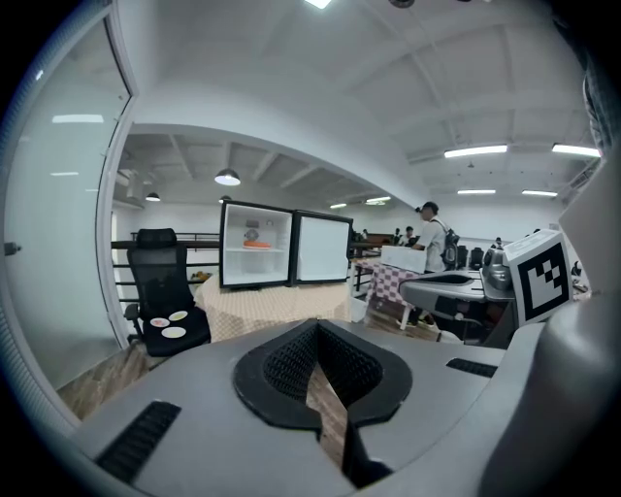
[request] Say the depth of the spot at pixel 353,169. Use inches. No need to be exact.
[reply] That's 88 inches.
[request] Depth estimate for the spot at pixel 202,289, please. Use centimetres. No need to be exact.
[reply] 71 centimetres.
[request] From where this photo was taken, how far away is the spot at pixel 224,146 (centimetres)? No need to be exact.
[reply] Close to 254 centimetres.
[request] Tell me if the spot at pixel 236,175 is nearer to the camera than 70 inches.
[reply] nope
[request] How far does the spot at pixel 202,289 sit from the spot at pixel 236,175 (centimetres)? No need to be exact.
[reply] 268 centimetres or so.
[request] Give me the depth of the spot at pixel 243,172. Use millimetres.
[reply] Roughly 3712 millimetres.
